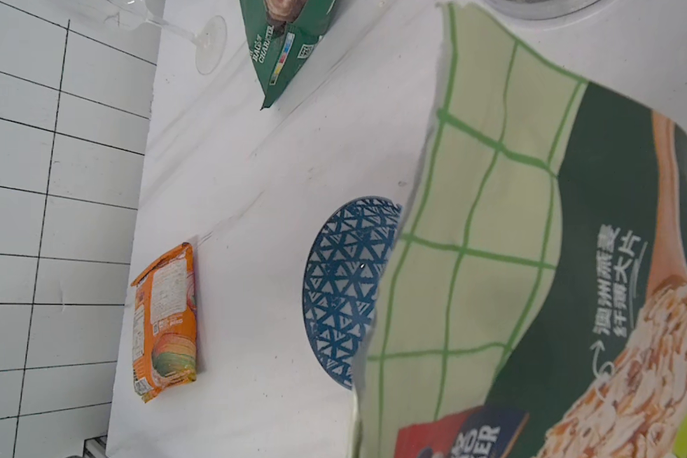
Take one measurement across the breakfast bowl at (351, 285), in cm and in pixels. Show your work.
True size ~ 10.8 cm
Edges: (318, 362), (365, 197)
Apparent size = sqrt((365 - 318)**2 + (362 - 197)**2) = 172 px
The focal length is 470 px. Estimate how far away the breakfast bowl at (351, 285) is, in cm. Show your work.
Distance from the camera = focal length * true size / apparent size = 470 * 10.8 / 172 = 29.5 cm
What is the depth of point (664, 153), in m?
0.138
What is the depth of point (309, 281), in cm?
32.4
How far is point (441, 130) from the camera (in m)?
0.093
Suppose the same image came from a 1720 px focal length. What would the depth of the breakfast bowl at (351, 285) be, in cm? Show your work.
Distance from the camera = focal length * true size / apparent size = 1720 * 10.8 / 172 = 108.0 cm
